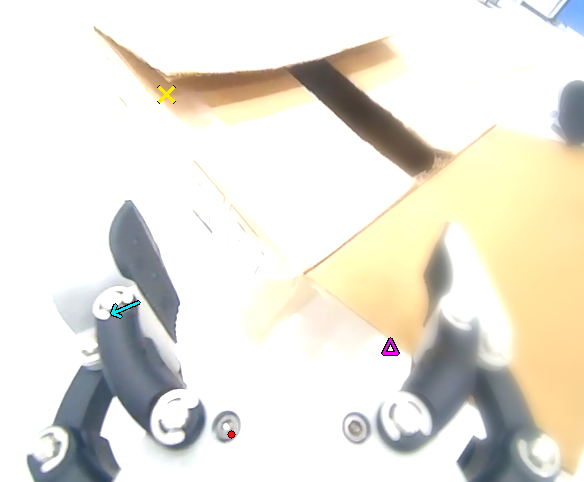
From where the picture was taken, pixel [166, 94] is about 7.3 inches away.
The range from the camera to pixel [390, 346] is 12.7 inches.
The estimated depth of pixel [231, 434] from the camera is 2.5 inches.
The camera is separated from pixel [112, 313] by 3.0 inches.
